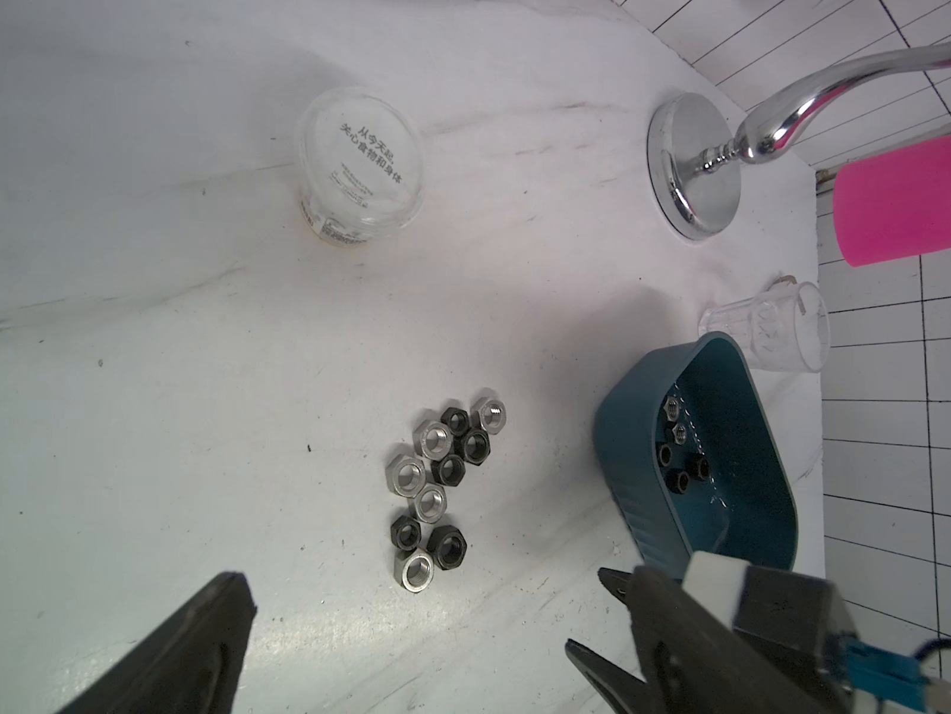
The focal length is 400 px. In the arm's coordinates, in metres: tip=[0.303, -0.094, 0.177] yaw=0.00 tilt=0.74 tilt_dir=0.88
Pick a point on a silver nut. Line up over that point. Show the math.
Silver nut: at (405, 469)
Where the gripper would land: (288, 473)
Gap right in the picture ≈ 0.075 m
Gap up in the picture ≈ -0.004 m
Picture right, in the arm's axes = (cos(yaw), sin(yaw)) = (cos(0.00), sin(0.00)) = (1.000, 0.000)
Picture up, in the arm's axes = (-sin(yaw), cos(yaw)) = (0.000, 1.000)
Move = gap right × picture right + gap up × picture up = 0.075 × (1.000, 0.000) + (-0.004) × (0.000, 1.000) = (0.075, -0.004) m
Target = tip + move = (0.303, -0.094) + (0.075, -0.004) = (0.378, -0.098) m
Length of the move = √(0.075² + (-0.004)²) = 0.075 m
Lined up before moving (within 0.02 m)? 0.075 ≥ 0.02, so no
